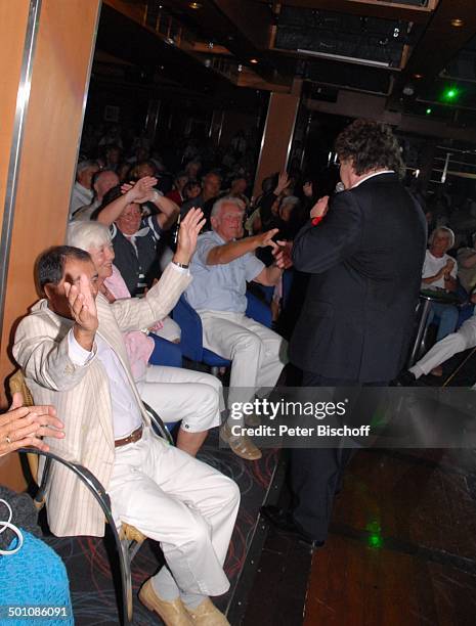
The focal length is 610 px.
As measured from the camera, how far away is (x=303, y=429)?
11.7 feet

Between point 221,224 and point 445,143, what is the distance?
10.5m

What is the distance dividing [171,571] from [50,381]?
75cm

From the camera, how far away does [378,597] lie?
244 centimetres

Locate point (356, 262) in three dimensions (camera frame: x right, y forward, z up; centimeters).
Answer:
(48, 246, 20)

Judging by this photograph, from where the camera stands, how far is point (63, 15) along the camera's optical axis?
2.20m

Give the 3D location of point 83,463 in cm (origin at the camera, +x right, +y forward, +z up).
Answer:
(-48, 189, -47)

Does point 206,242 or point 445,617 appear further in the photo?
point 206,242

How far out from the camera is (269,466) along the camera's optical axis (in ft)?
11.2

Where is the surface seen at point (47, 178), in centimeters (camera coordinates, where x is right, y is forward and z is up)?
(-72, 231, 51)

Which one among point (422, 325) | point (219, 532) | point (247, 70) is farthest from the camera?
point (247, 70)

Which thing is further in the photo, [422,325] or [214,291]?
[422,325]

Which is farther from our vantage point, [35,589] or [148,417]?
[148,417]

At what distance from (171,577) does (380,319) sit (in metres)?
1.29

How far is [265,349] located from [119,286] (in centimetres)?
127

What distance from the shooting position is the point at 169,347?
301 centimetres

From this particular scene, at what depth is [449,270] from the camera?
598 centimetres

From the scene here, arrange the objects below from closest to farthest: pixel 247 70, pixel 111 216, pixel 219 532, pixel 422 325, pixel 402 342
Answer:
1. pixel 219 532
2. pixel 402 342
3. pixel 111 216
4. pixel 422 325
5. pixel 247 70

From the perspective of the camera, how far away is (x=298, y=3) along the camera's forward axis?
4.89m

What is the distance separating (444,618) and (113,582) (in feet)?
4.26

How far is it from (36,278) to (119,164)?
268 inches

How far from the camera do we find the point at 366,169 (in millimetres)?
2479

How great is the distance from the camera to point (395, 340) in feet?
8.59
